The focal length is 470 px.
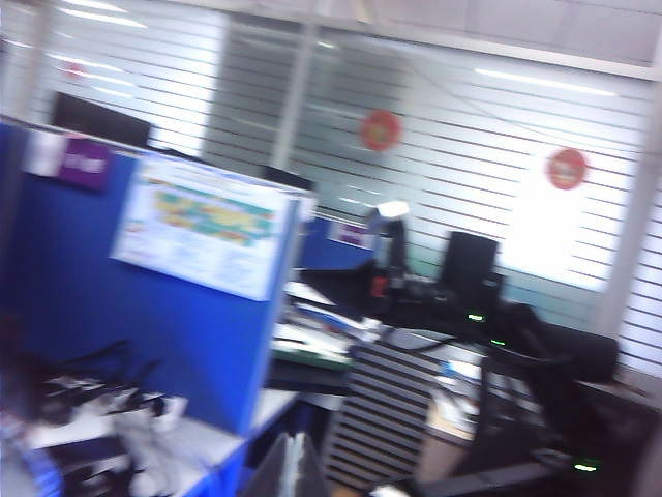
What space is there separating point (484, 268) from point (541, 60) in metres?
1.592

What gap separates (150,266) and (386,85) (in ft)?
4.534

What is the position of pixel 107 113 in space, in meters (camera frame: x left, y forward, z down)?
(0.651, 1.320, -0.381)

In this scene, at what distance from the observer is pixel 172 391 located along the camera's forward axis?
2.685 ft

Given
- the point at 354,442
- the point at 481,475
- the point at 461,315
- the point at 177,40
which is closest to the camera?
the point at 461,315

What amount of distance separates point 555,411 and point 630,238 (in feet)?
4.372

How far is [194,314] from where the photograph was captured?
813 millimetres

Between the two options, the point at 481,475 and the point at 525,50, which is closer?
the point at 481,475

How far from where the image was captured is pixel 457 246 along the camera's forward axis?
516mm

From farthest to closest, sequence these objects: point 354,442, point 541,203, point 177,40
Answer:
point 177,40 → point 541,203 → point 354,442

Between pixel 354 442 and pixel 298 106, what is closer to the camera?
pixel 354 442

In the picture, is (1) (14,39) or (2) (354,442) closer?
(2) (354,442)

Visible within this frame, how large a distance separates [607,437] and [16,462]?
2.165ft

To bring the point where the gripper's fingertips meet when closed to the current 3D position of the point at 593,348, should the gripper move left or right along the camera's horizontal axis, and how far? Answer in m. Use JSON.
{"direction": "right", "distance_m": 0.307}

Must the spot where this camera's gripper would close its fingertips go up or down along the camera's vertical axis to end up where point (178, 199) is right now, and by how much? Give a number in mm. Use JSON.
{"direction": "up", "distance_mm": 126}

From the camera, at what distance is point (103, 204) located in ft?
2.781

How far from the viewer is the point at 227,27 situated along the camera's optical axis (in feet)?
6.673

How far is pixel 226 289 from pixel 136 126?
0.807 meters

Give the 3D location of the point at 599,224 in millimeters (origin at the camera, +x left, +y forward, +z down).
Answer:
(-932, 1696, -92)

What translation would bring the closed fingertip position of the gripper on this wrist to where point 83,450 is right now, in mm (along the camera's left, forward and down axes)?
(288, 451, 195)

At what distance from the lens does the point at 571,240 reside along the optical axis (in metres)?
1.716

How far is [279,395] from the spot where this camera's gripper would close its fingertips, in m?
1.000

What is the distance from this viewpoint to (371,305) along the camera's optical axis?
0.478 m

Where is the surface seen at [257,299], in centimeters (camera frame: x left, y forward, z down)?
(14.0, 79.2, 8.4)

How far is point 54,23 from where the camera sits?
2195 mm

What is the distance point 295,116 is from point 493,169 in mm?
838

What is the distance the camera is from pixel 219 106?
204.9cm
